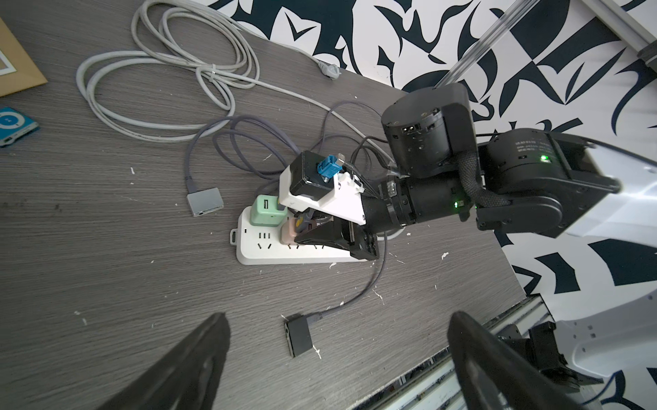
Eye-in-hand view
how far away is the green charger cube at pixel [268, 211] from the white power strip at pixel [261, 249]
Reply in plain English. The distance from the white power strip at pixel [261, 249] to the green charger cube at pixel [268, 211] is 5.5 cm.
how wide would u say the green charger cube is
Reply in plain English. The width across the green charger cube works out to 4.7 cm.
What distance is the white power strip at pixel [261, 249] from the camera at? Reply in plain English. Looking through the camera, the white power strip at pixel [261, 249] is about 31.3 cm away.
